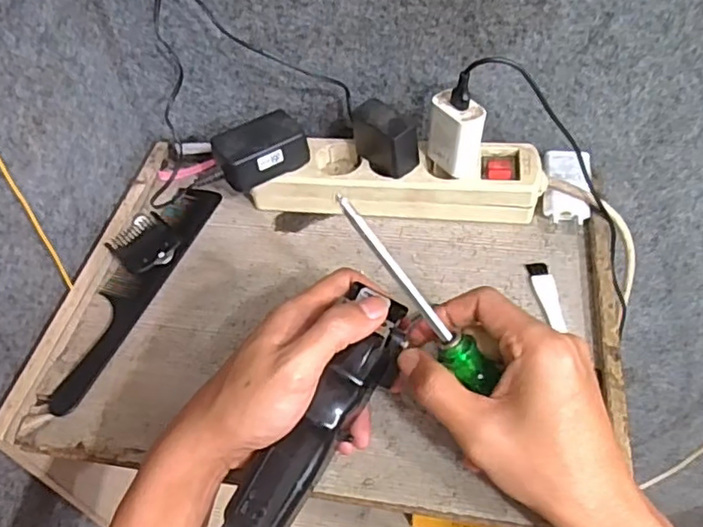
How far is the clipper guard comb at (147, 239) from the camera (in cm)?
49.9
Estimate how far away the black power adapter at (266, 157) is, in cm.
48.1
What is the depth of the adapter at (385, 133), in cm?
47.5
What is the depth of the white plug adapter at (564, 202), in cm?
48.3
